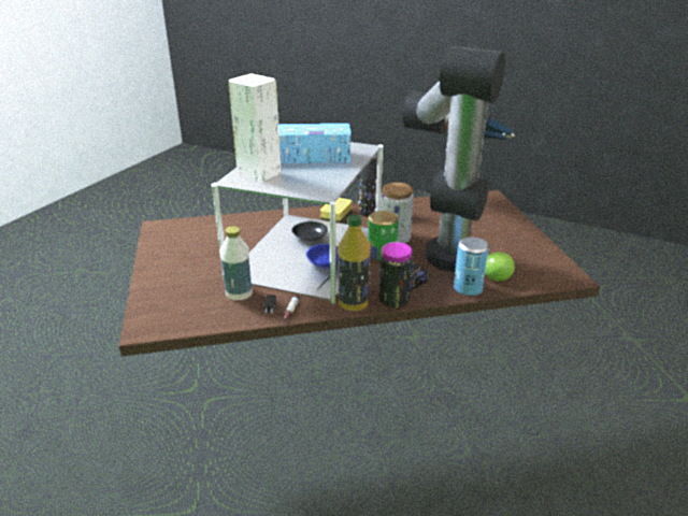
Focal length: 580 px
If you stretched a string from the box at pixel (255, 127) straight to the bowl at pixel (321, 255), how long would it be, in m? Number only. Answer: 0.39
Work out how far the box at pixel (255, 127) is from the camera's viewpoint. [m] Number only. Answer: 1.20
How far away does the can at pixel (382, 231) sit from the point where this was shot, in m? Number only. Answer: 1.41
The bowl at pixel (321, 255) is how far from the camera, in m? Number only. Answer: 1.46
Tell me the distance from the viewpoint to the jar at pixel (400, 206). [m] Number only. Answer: 1.46
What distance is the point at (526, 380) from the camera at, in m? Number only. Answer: 2.35
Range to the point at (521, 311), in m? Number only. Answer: 2.75
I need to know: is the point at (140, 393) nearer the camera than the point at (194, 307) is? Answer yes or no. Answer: no
